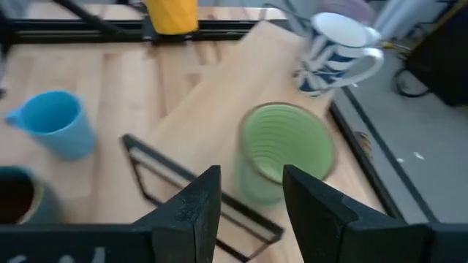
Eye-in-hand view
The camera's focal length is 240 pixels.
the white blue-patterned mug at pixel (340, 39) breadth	11.0 cm
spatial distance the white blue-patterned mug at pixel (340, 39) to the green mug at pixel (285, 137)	16.7 cm
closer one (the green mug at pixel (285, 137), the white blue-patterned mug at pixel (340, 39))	The green mug
